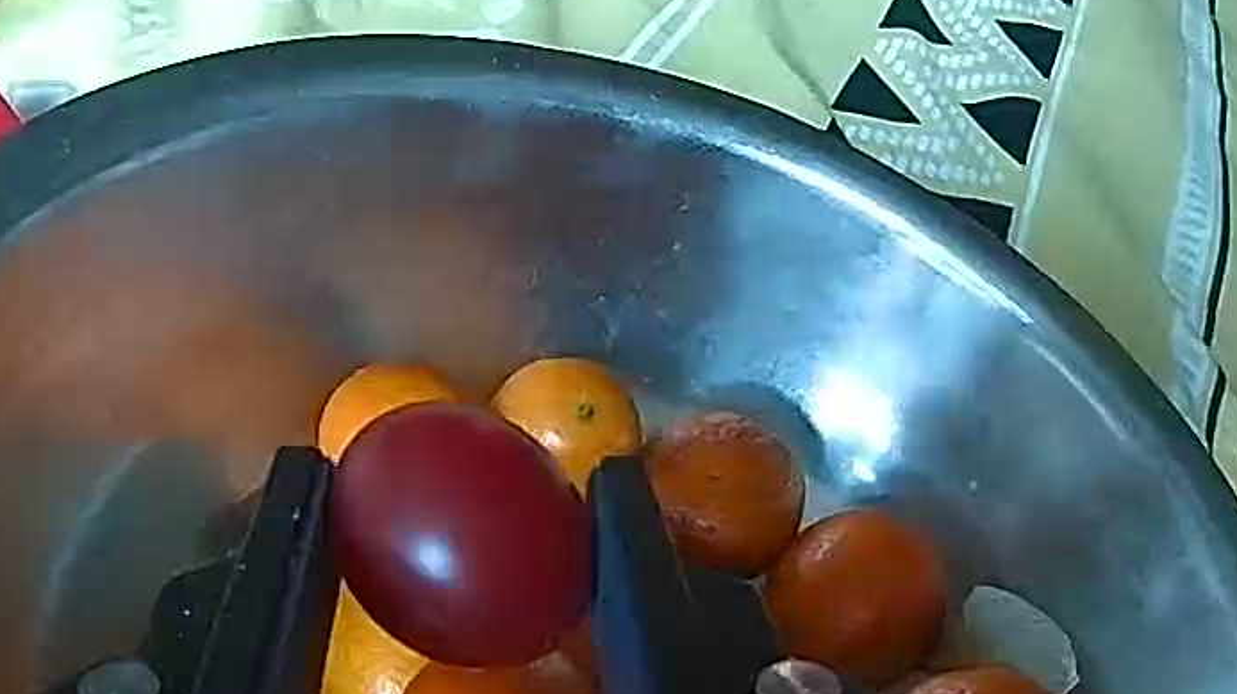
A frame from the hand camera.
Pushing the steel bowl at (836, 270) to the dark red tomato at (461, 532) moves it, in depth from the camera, closer
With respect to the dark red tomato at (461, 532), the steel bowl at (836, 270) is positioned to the right in the frame.
